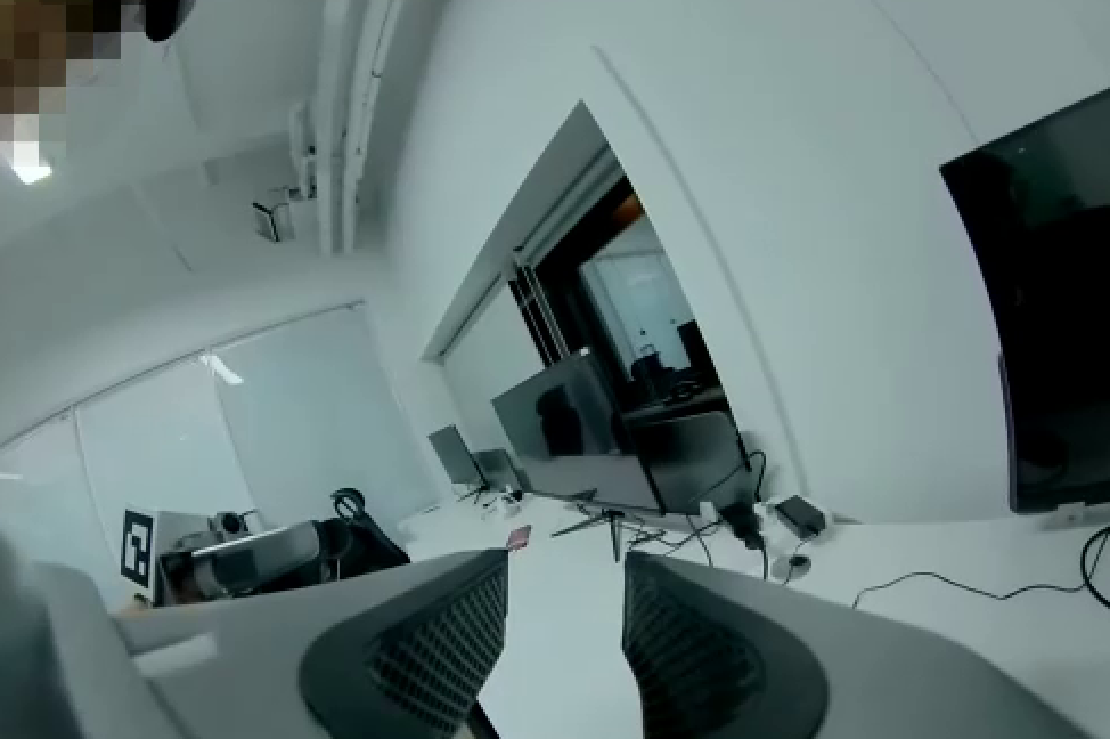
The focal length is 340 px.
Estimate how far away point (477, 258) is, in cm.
131.3
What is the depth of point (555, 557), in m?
0.883
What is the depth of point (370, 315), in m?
2.329
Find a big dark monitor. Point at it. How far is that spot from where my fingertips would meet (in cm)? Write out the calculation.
Where the fingertips would meet: pixel (540, 555), depth ≈ 10.7 cm
Big dark monitor: pixel (559, 418), depth ≈ 81.7 cm
Forward = object depth - fingertip depth = 81.7 - 10.7 = 71.0 cm
Right of the fingertips ≈ 0.1 cm
Down from the fingertips ≈ 0.5 cm
Distance = √(forward² + right² + down²) = √(71.0² + 0.1² + 0.5²) = 71.0 cm
